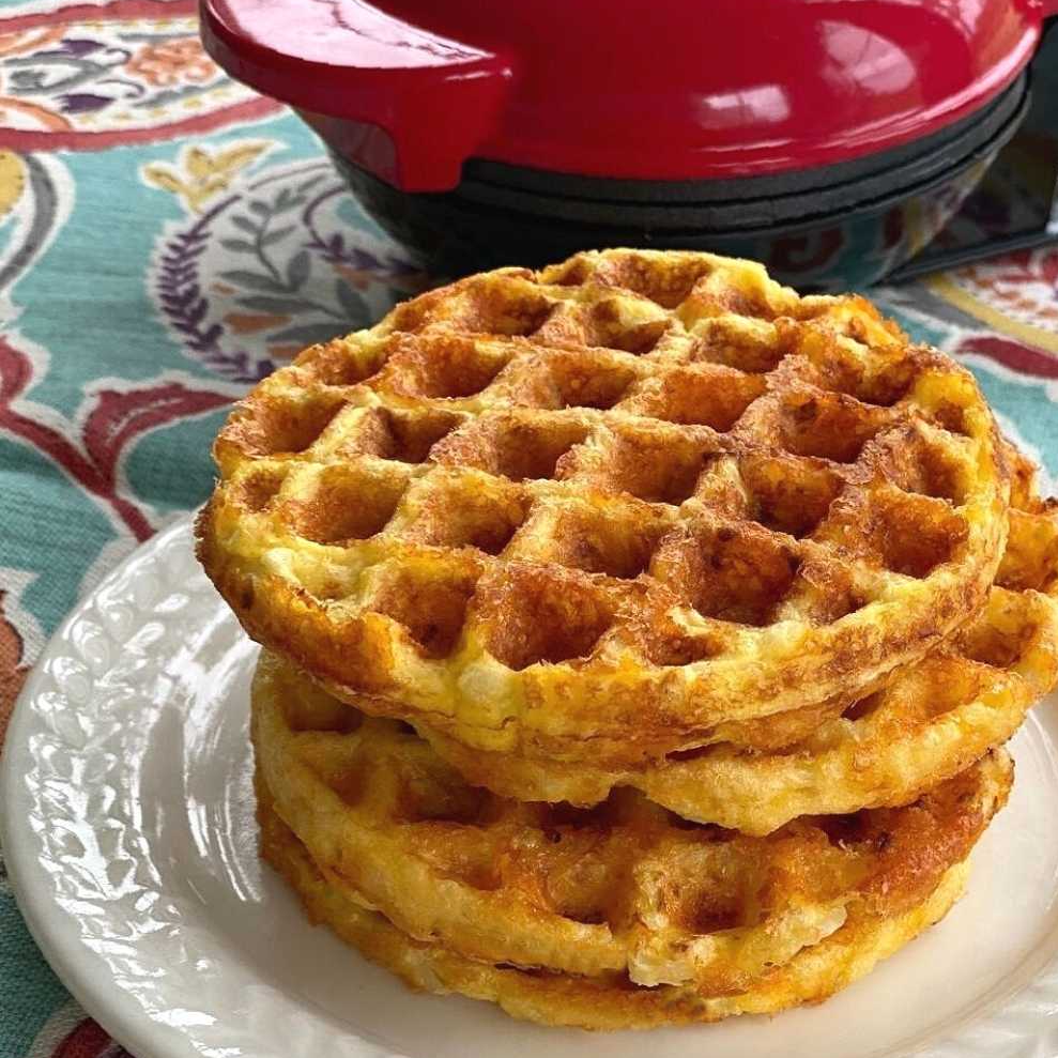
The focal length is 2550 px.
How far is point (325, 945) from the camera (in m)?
0.337
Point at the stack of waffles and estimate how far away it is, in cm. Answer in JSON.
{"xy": [634, 635], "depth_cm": 30.4}
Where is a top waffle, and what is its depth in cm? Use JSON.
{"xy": [610, 507], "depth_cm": 32.8}
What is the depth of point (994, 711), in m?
0.324
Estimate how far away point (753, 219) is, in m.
0.425
